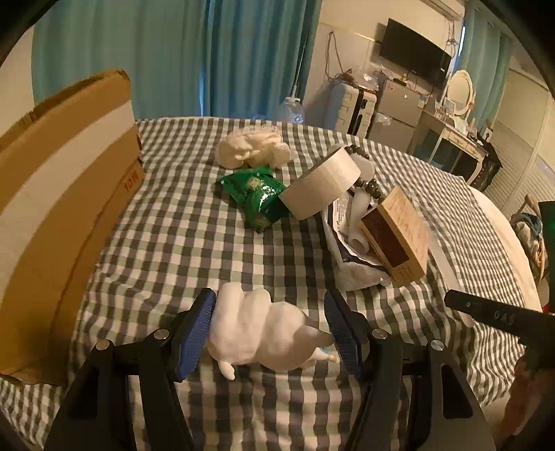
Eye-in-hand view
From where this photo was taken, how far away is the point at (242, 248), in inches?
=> 7.3 inches
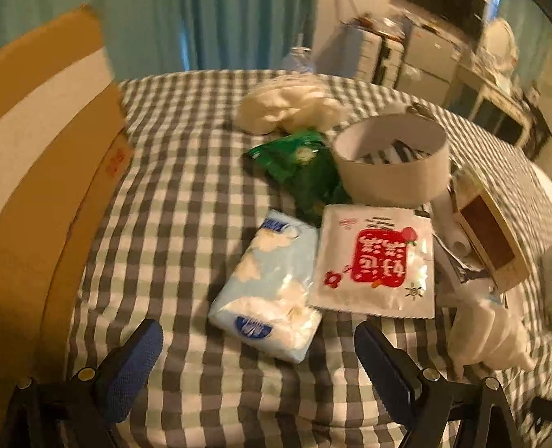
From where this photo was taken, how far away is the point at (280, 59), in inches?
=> 59.8 inches
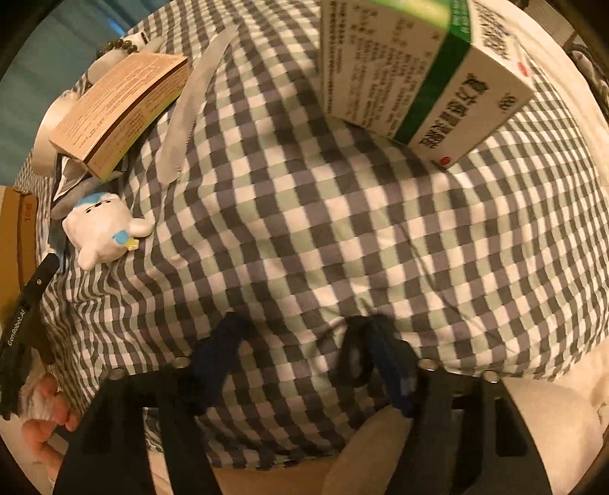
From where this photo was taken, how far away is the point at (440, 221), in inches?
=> 3.3 inches
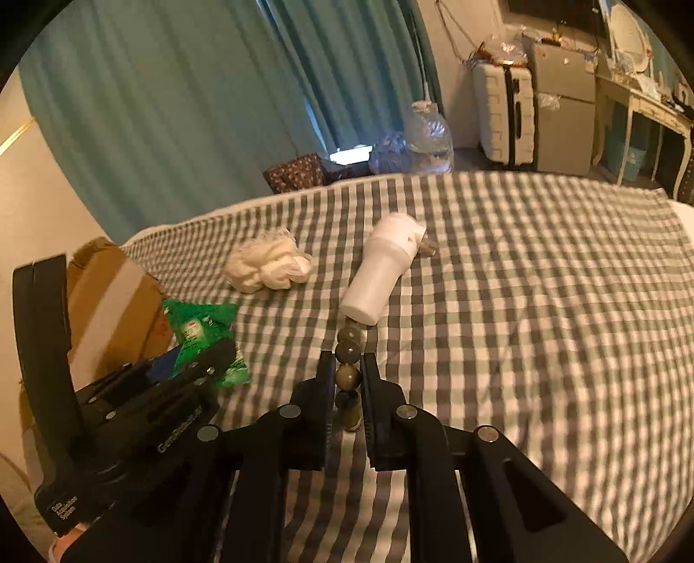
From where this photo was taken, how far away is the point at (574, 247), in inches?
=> 7.0 inches
